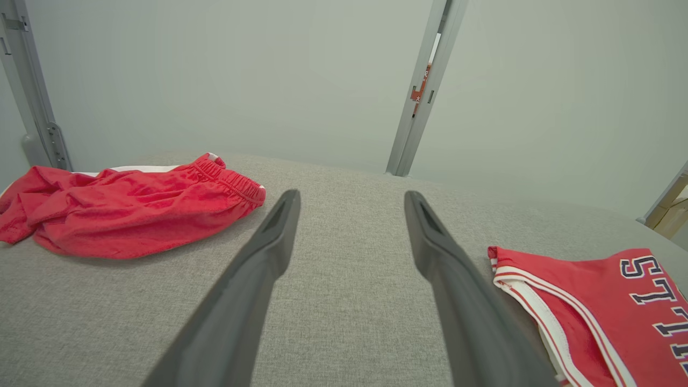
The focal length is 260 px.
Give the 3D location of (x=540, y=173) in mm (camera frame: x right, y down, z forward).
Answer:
(635, -37, 830)

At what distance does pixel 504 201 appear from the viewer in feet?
1.569

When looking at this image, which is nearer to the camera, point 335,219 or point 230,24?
point 335,219

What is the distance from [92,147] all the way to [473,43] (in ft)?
3.620

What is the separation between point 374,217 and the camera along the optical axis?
344mm

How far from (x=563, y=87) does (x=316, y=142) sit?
705 mm

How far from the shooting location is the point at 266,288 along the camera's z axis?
0.073m

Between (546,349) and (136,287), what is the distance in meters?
0.350

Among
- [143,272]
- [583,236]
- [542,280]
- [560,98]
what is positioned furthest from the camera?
[560,98]

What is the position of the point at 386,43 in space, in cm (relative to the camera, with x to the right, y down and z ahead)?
(10.6, -35.2, 64.7)

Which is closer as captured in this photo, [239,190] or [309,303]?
[309,303]

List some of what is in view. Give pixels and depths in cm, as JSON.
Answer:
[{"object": "jersey", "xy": [592, 301], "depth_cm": 24.2}, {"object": "shorts", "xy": [129, 206], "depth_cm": 22.7}]

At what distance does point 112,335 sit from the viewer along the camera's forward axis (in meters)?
0.177

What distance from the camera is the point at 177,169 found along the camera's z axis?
1.004 feet

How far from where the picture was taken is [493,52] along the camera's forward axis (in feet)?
2.165

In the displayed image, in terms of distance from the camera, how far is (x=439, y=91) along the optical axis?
704 mm

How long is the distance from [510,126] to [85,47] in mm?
1158

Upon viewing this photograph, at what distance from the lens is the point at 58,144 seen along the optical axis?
2.380ft
